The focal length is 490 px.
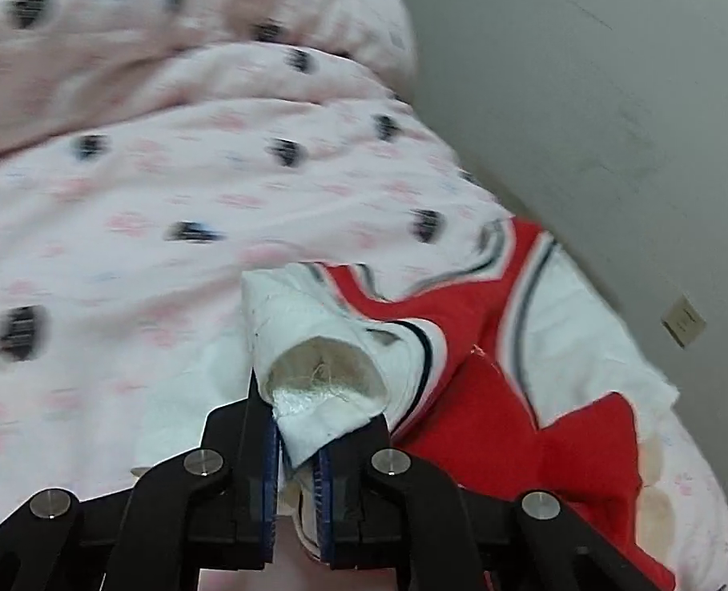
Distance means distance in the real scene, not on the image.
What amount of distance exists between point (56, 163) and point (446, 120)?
1337 millimetres

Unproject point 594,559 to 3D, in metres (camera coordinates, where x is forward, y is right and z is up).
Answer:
(0.061, 0.036, -0.040)

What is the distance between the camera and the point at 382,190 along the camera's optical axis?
1.381ft

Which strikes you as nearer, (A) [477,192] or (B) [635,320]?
(A) [477,192]

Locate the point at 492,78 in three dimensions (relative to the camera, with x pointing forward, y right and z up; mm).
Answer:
(1272, 387, 601)

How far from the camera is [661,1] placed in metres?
0.810

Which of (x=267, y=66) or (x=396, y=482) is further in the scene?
(x=267, y=66)

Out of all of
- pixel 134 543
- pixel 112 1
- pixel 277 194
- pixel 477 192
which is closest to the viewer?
pixel 134 543

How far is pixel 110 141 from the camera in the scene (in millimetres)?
325

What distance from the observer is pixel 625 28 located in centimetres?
90.9

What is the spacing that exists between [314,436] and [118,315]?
0.640ft

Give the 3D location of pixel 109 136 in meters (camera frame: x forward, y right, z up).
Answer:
(0.325, -0.193, 0.120)

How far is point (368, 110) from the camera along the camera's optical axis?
0.505 meters

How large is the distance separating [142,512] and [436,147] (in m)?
0.522

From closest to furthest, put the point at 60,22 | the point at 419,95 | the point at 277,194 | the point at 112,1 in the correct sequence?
the point at 60,22 < the point at 112,1 < the point at 277,194 < the point at 419,95

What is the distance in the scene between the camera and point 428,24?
1.400m

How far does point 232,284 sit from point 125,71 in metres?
0.192

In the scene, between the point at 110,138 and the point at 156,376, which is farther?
the point at 110,138

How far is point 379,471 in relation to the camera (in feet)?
0.264

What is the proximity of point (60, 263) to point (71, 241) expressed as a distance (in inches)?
0.84

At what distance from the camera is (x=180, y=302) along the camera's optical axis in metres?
0.269

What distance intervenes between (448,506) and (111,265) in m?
0.279

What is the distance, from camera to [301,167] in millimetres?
424
